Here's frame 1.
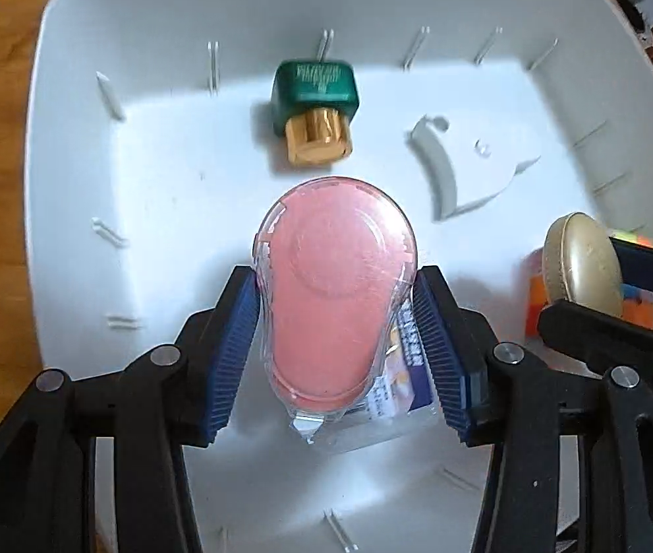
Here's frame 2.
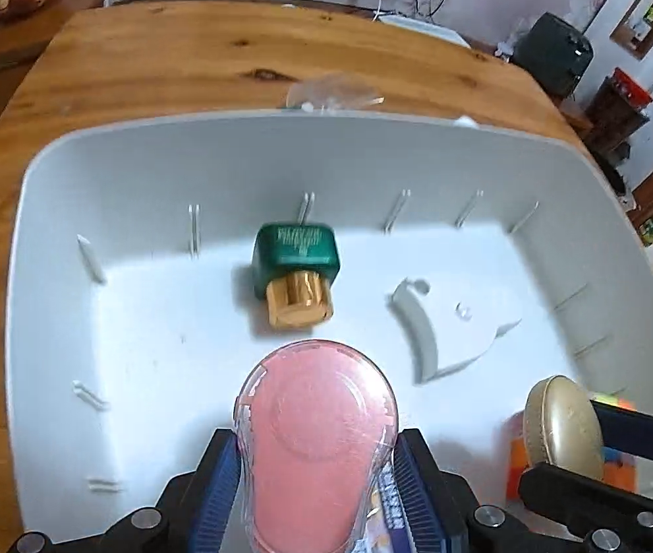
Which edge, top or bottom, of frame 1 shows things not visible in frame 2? bottom
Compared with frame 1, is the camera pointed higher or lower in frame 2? higher
